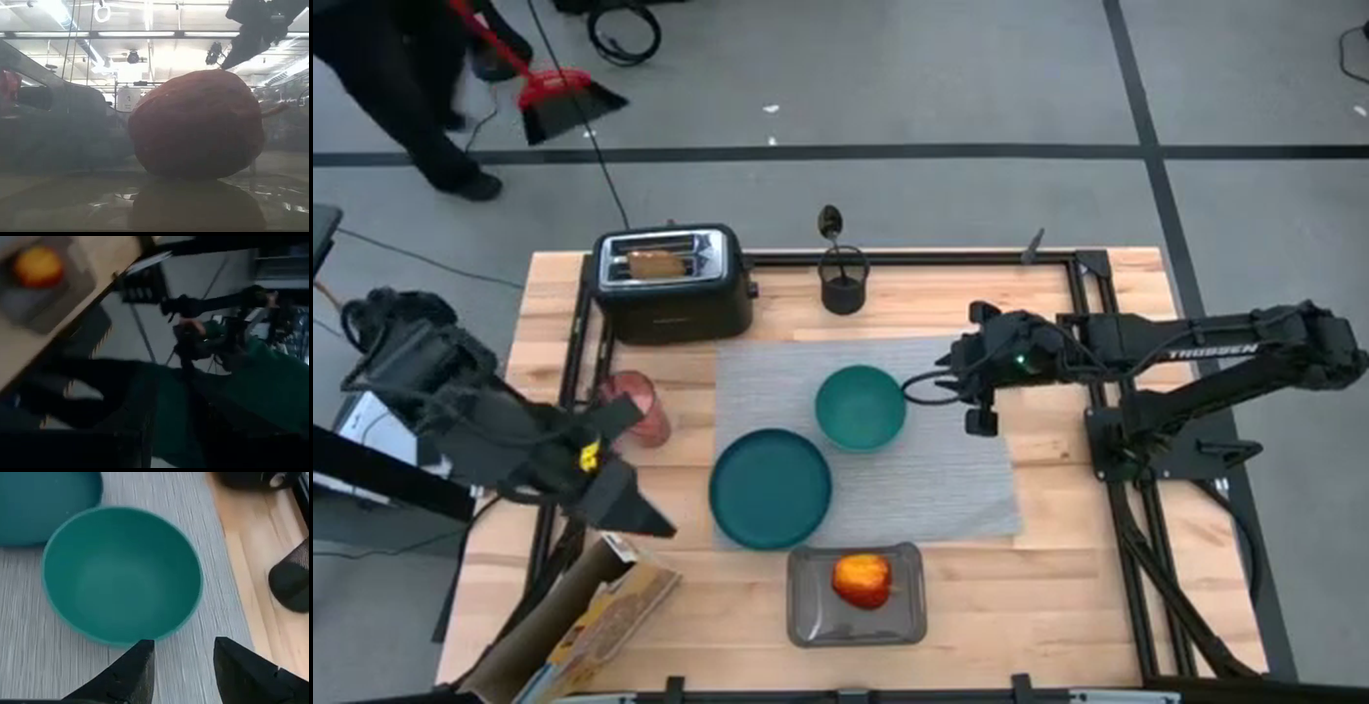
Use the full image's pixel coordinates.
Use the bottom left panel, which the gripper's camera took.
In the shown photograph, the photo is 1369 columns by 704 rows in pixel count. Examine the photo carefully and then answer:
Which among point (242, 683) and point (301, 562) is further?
point (301, 562)

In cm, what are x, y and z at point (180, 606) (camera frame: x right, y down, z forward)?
(2.7, 1.8, 27.0)

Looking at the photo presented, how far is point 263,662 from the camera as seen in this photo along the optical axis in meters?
0.075

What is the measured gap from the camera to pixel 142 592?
0.303m

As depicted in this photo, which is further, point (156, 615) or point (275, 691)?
point (156, 615)

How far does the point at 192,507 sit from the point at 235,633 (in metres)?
0.202

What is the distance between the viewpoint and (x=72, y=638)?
0.911 feet

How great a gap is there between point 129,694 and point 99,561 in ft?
0.854

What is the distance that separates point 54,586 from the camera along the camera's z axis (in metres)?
0.247

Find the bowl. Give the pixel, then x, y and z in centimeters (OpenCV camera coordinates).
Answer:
(120, 573), at (-3.9, -1.7, 31.1)

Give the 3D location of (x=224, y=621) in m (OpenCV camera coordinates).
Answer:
(0.087, 0.042, 0.324)

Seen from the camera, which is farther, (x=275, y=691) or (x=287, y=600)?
(x=287, y=600)

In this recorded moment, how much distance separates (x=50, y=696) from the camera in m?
0.248

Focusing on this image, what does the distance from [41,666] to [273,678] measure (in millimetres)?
246

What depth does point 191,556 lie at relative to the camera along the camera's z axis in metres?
0.276

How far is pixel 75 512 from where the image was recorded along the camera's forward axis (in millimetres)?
349

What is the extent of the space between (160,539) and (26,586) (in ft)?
0.516

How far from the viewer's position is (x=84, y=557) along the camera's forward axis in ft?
0.972
